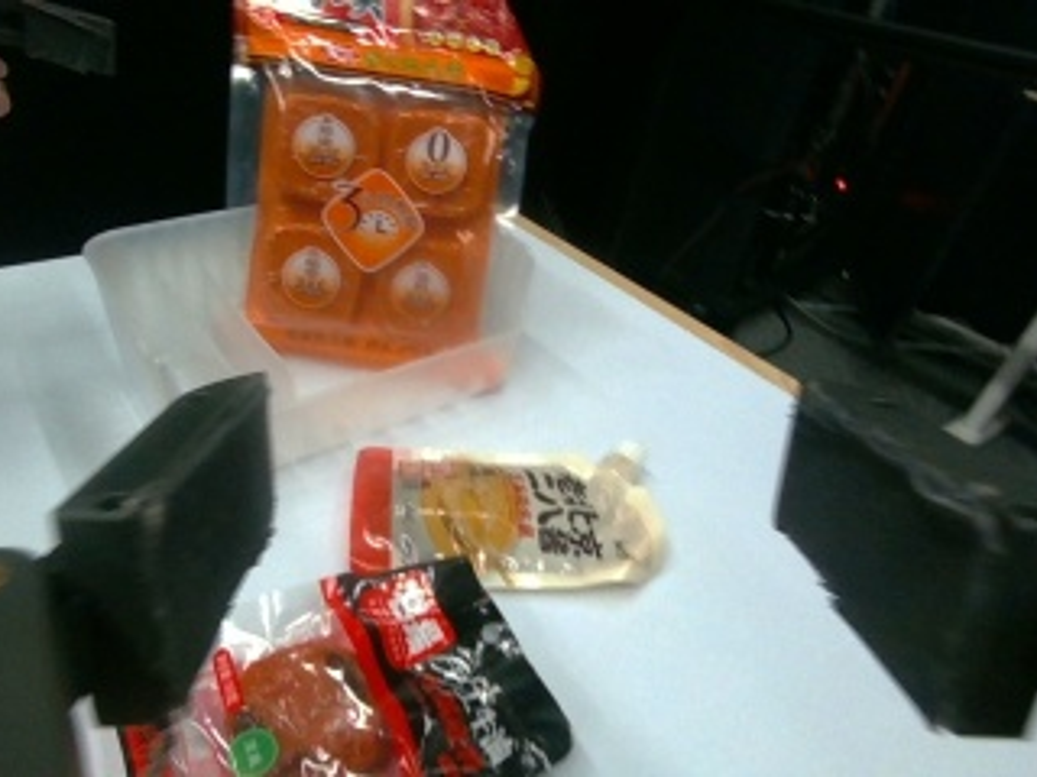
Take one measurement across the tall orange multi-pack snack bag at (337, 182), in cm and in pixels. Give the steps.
Actual size ≈ 17.9 cm
Opposite edges: (231, 182), (520, 182)
Size in the image = 520 − 231 = 289 px
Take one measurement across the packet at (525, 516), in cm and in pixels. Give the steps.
Actual size ≈ 16.1 cm
Opposite edges: (350, 519), (658, 515)
Size in the image = √((658 − 350)² + (519 − 515)²) = 308 px
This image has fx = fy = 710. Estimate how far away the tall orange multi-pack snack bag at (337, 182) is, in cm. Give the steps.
Distance from the camera = focal length × actual size ÷ size in the image = 710 × 17.9 ÷ 289 = 44.0 cm
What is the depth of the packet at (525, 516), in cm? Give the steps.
Distance from the camera = focal length × actual size ÷ size in the image = 710 × 16.1 ÷ 308 = 37.1 cm
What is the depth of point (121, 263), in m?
0.401
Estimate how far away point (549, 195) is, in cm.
173.1
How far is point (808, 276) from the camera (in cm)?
200.2
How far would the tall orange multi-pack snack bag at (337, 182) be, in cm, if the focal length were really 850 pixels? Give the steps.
Distance from the camera = focal length × actual size ÷ size in the image = 850 × 17.9 ÷ 289 = 52.6 cm
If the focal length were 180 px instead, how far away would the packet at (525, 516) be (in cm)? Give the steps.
Distance from the camera = focal length × actual size ÷ size in the image = 180 × 16.1 ÷ 308 = 9.4 cm
